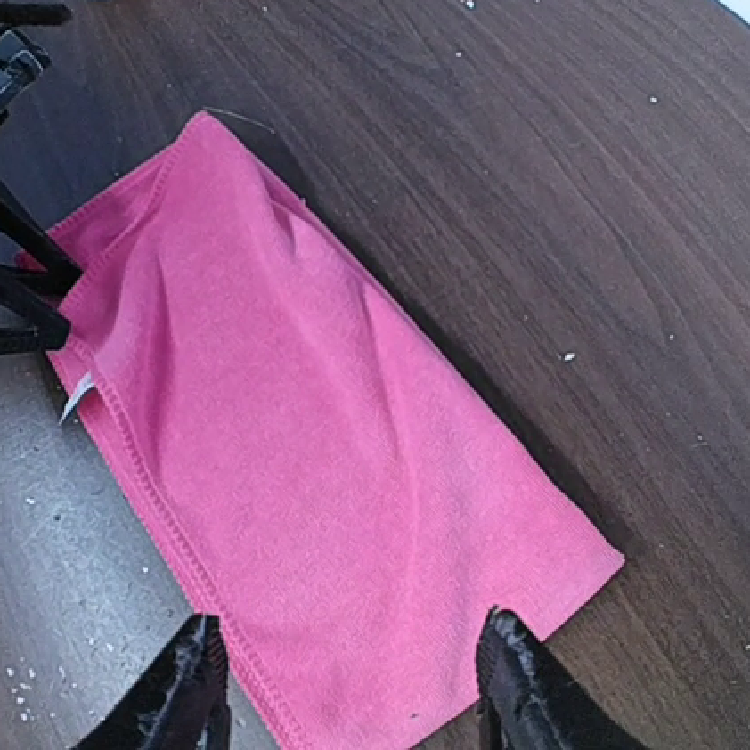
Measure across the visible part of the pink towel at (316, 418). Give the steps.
Actual size ≈ 14.3 cm
Edge pixels: (163, 552), (417, 331)
Apparent size = √((417 - 163)² + (552 - 331)²) = 337 px
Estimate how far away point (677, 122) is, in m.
0.306
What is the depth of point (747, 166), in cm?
28.8
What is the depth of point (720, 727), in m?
0.182
